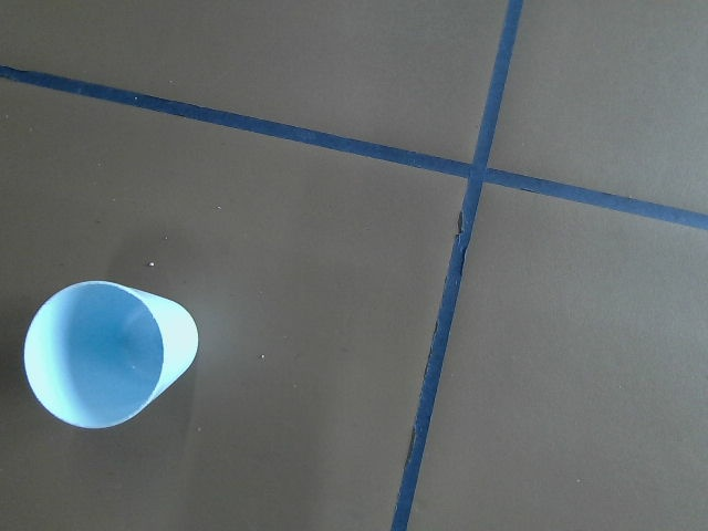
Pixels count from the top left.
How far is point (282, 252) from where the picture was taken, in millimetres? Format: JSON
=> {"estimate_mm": 350}
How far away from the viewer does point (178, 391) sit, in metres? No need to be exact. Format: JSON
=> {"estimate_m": 0.35}
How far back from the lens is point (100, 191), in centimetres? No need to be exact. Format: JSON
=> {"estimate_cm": 36}
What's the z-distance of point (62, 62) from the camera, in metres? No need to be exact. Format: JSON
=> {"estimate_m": 0.36}
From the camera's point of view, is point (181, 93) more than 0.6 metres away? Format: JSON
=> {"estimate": false}
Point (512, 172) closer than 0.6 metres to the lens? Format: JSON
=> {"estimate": true}
